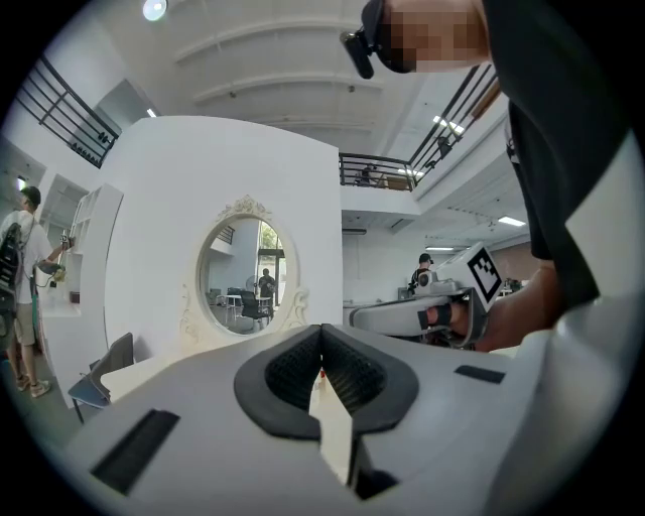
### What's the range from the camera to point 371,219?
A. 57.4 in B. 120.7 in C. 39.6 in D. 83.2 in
B. 120.7 in

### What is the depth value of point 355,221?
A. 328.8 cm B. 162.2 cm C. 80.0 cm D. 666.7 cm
A. 328.8 cm

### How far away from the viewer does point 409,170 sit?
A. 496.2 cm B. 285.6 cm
B. 285.6 cm

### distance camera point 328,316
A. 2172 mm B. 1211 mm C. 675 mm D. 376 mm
C. 675 mm

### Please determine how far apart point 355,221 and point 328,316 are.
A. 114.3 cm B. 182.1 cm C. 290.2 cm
C. 290.2 cm

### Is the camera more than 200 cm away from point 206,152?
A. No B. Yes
A. No

